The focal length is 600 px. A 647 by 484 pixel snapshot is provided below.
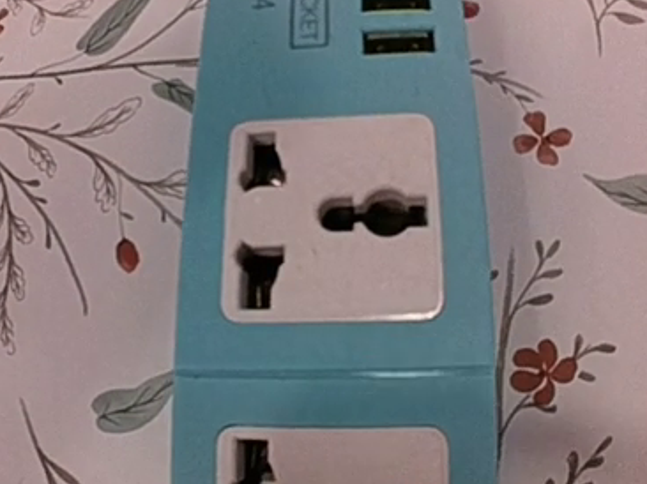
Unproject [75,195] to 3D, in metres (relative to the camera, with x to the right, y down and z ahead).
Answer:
(-0.062, -0.011, 0.141)

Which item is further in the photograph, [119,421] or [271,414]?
[119,421]

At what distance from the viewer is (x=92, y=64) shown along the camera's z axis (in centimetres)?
15.3

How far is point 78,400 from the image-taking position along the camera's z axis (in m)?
0.126

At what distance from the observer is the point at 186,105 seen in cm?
14.3

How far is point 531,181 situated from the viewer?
12.2 cm

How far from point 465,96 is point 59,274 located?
10.1cm

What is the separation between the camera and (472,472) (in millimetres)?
78

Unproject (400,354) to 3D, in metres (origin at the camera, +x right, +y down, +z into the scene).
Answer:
(0.011, 0.016, 0.084)

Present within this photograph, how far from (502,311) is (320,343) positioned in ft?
0.153

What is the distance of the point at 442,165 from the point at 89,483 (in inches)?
3.95

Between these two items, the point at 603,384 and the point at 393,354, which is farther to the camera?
the point at 603,384

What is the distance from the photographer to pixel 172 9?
15.3cm

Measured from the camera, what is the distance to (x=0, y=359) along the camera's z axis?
13.3 cm

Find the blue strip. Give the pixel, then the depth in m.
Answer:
[333, 290], 0.088 m

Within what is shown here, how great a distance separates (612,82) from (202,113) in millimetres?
92

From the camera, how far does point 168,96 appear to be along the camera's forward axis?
14.4 centimetres
